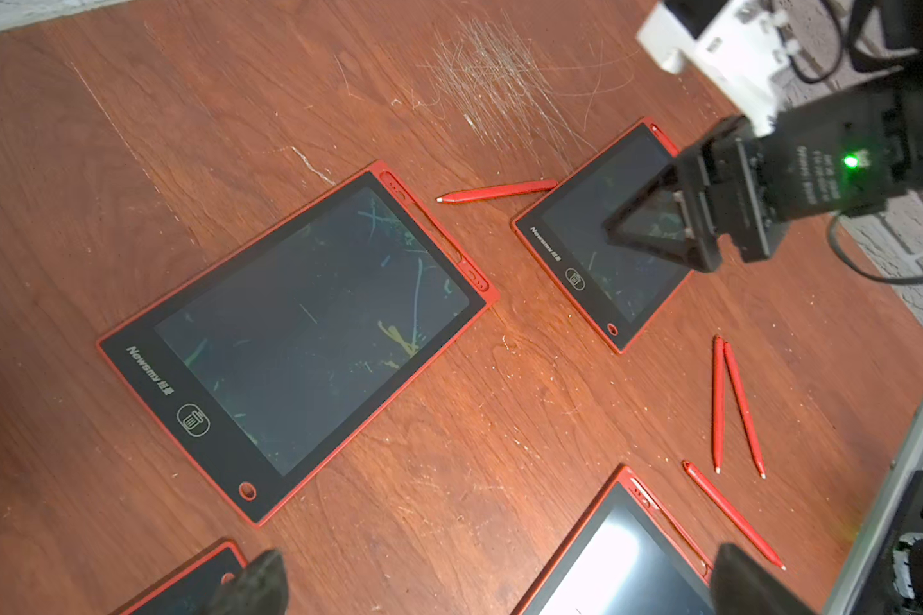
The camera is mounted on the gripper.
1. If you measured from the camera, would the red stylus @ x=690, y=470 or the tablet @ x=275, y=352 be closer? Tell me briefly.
The tablet is closer to the camera.
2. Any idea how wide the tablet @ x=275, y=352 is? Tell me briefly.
It measures about 5.6 in.
